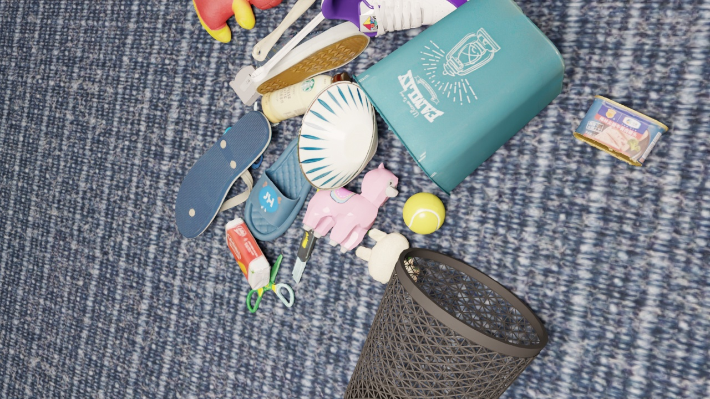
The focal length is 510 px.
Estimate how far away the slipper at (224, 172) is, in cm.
96.0
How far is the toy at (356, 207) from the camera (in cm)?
83.6
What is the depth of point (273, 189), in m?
0.879
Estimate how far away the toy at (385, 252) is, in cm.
81.8
